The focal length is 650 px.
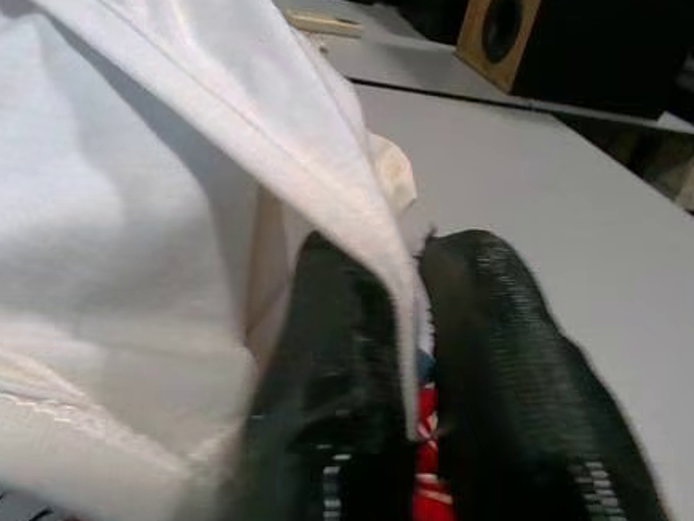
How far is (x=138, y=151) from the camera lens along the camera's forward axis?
4.26 inches

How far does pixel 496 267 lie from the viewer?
0.076 meters

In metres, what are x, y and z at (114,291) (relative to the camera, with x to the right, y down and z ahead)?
(-0.036, 0.005, 0.100)

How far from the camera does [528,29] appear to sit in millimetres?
864

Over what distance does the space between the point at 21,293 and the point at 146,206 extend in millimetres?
22

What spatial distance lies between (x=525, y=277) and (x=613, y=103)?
0.968 meters

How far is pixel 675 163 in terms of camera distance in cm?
103.5

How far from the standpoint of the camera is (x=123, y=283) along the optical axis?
101 mm

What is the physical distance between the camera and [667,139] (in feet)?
3.279

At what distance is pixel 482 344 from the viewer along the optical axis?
0.067 meters

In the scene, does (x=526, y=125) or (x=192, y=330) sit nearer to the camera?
(x=192, y=330)

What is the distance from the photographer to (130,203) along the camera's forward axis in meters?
0.104

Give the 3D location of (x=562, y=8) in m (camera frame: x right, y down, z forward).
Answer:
(0.290, -0.340, 0.842)

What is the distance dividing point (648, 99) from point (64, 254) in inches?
39.99

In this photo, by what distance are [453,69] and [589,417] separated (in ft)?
3.132

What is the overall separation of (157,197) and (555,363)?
0.068 metres

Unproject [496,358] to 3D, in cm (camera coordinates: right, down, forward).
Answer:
(1.5, 1.0, 6.5)

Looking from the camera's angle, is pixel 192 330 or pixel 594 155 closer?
pixel 192 330

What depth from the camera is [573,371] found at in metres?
0.065
